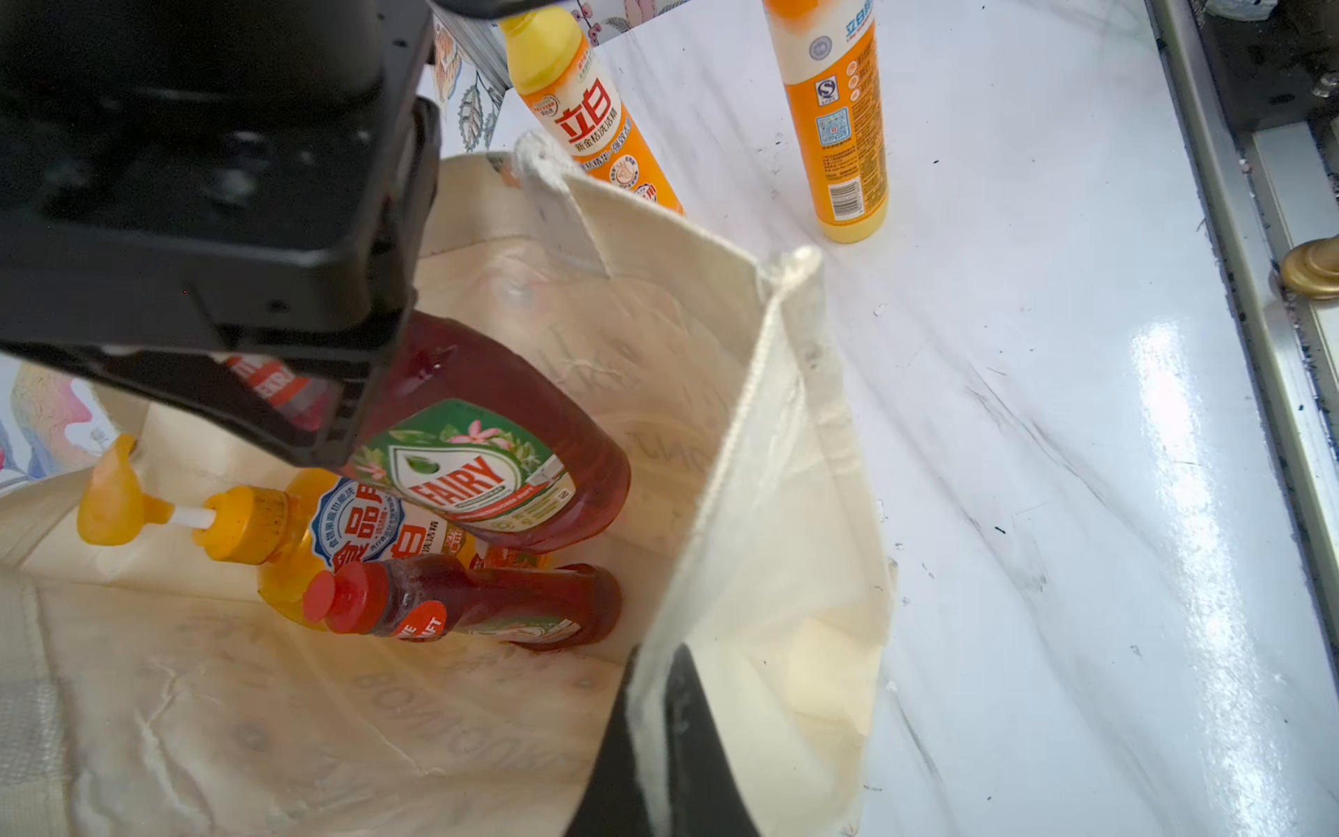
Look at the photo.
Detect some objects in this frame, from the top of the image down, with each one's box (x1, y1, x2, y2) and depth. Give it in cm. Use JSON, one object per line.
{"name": "orange and yellow bottle", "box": [763, 0, 888, 243], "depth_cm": 24.6}
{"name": "orange and yellow bottle", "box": [499, 7, 683, 213], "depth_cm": 29.1}
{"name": "yellow pump bottle", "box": [77, 435, 547, 631], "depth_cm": 24.8}

